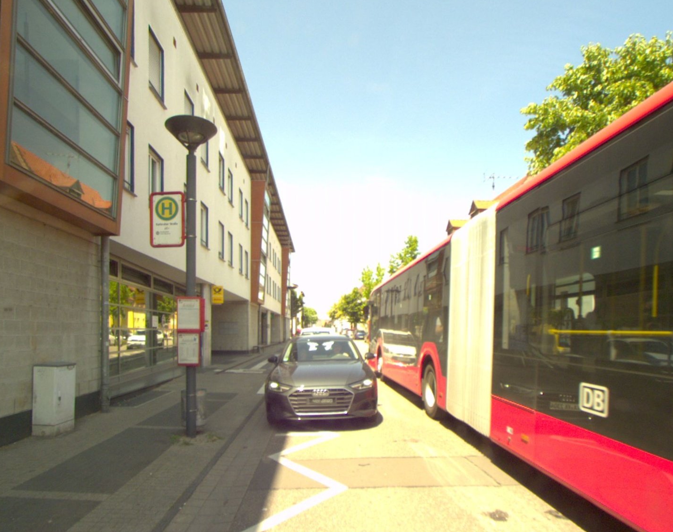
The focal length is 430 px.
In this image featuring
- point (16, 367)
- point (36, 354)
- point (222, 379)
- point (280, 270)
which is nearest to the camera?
point (16, 367)

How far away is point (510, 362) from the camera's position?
425 centimetres

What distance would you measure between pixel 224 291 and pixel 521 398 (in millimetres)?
15047

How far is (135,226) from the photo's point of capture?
9.25 metres

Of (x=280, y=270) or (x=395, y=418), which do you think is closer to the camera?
(x=395, y=418)

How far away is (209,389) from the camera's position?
10.8 meters

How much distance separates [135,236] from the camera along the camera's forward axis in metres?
9.25

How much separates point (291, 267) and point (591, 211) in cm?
4479

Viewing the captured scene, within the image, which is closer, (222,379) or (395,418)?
(395,418)

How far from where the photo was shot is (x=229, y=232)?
1897cm

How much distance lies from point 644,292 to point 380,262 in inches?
1592

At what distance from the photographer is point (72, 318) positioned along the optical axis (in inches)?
261

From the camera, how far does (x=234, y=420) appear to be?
24.5ft

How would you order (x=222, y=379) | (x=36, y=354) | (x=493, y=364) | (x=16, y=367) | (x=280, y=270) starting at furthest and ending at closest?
1. (x=280, y=270)
2. (x=222, y=379)
3. (x=36, y=354)
4. (x=16, y=367)
5. (x=493, y=364)

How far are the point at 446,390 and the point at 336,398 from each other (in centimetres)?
158

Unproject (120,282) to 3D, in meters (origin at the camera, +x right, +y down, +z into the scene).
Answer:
(-5.90, 0.47, 11.49)

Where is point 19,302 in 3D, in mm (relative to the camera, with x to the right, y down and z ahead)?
(-4210, 484, 5493)

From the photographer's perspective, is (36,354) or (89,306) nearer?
(36,354)

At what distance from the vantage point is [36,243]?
19.5 feet

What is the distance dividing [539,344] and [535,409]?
0.61 meters

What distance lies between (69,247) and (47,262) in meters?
0.67

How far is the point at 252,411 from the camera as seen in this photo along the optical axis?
834cm

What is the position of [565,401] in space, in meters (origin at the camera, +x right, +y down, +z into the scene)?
(1.71, 1.02, 3.20)
